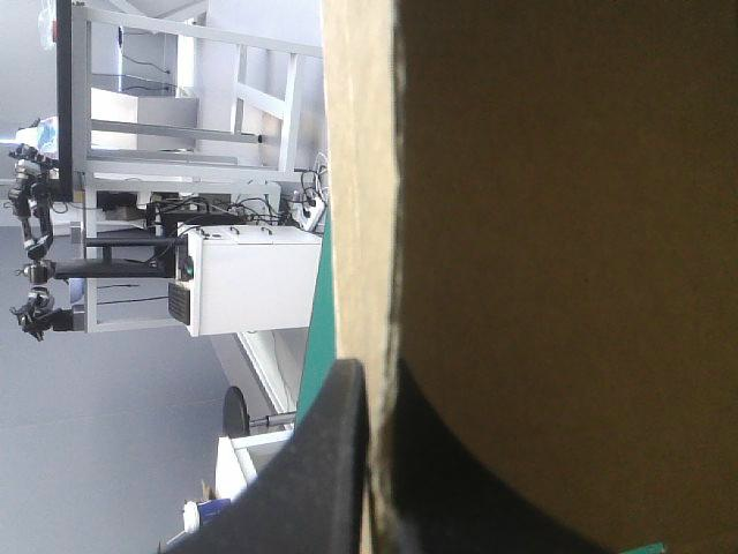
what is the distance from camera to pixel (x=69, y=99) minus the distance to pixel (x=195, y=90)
Just about -1.8 metres.
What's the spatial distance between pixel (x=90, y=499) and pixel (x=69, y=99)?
I get 1.7 metres.
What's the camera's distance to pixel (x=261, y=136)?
I'd say 3.0 metres.
